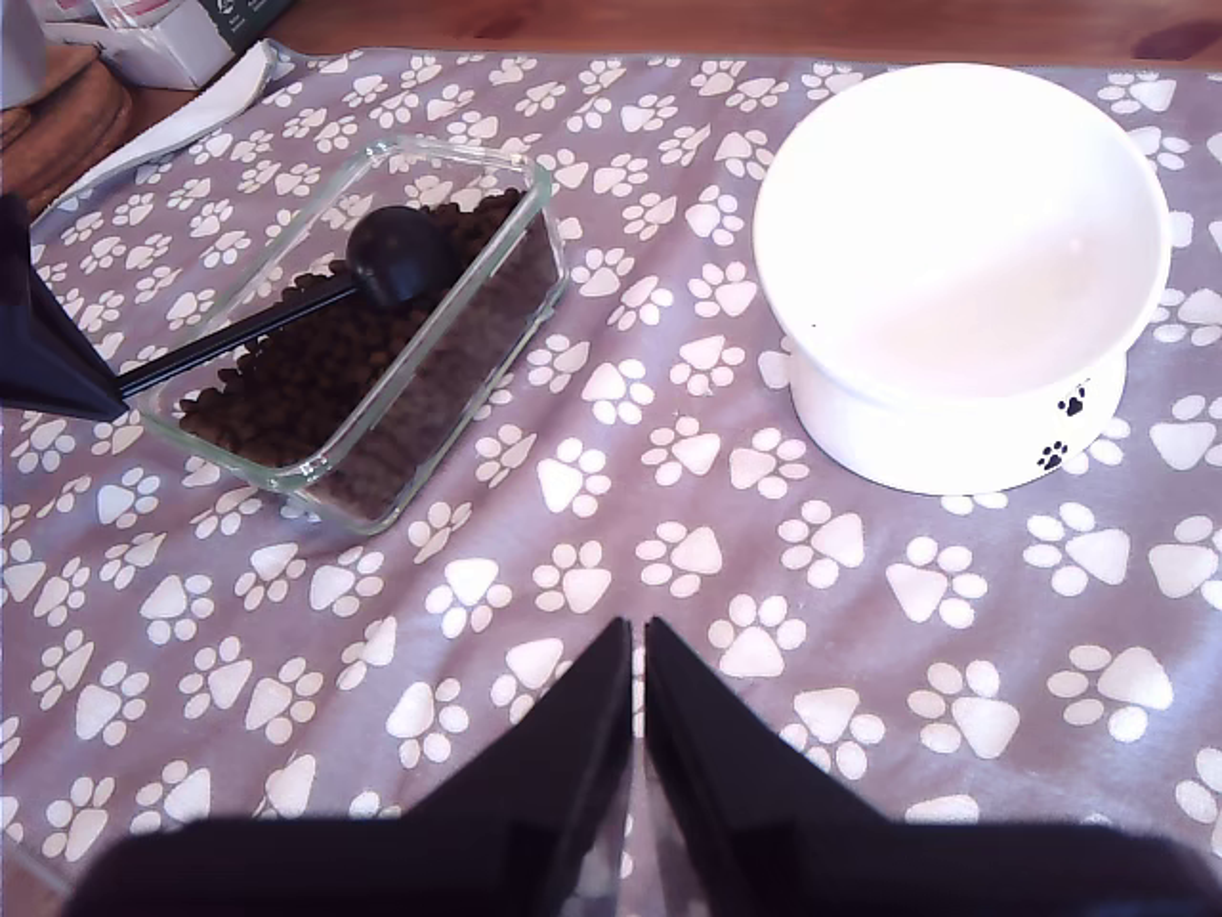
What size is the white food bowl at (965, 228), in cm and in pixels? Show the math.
Real size ≈ 15.0 cm
Edges: (916, 68), (1028, 480)
Size in the image = √((1028 − 916)² + (480 − 68)²) = 427 px
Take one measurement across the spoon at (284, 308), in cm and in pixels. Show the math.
Real size ≈ 15.1 cm
Edges: (119, 388), (443, 233)
Size in the image = √((443 − 119)² + (388 − 233)²) = 359 px
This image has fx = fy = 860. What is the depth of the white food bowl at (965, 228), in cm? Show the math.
Depth = focal length × real size ÷ size in the image = 860 × 15.0 ÷ 427 = 30.2 cm
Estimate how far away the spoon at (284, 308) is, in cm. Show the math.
Depth = focal length × real size ÷ size in the image = 860 × 15.1 ÷ 359 = 36.2 cm
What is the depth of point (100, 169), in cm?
60.6
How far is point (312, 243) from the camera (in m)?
0.49
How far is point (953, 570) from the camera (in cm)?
29.5
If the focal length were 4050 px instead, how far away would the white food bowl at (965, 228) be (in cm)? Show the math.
Depth = focal length × real size ÷ size in the image = 4050 × 15.0 ÷ 427 = 142.3 cm
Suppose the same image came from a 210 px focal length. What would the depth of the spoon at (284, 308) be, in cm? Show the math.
Depth = focal length × real size ÷ size in the image = 210 × 15.1 ÷ 359 = 8.8 cm
